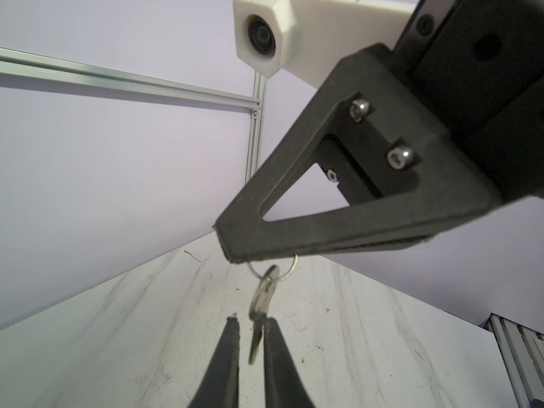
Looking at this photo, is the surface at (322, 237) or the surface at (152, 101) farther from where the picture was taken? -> The surface at (152, 101).
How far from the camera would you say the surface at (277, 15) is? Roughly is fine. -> About 109 millimeters.
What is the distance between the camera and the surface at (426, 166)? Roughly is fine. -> About 73 millimeters.
